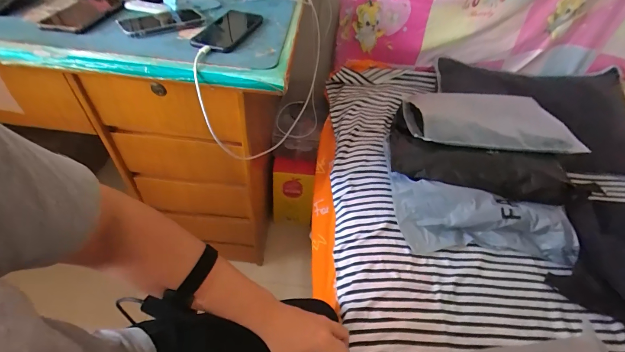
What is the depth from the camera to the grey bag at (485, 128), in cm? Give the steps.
Edges: (403, 117), (568, 128)
Actual span parallel to the image plane ≈ 43.4 cm
Apparent span = √((568 − 403)² + (128 − 117)²) = 165 px
Focal length ≈ 310 px
Depth = focal length × actual span / apparent span = 310 × 43.4 / 165 = 81.5 cm
